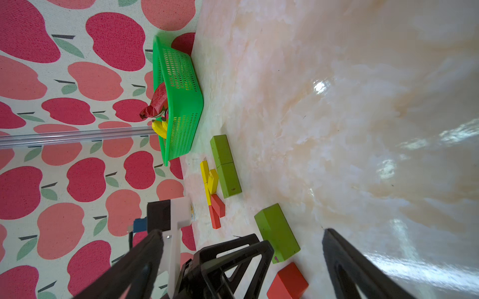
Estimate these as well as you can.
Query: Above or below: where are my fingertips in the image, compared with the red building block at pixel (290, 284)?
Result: Above
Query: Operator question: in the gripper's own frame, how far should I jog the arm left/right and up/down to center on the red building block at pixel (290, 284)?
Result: 6.2cm to the right, 15.2cm down
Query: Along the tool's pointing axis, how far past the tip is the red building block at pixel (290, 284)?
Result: ~5.2cm
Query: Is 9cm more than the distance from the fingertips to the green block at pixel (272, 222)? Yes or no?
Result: No
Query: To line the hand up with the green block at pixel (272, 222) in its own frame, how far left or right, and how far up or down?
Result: 4.2cm to the right, 10.1cm down
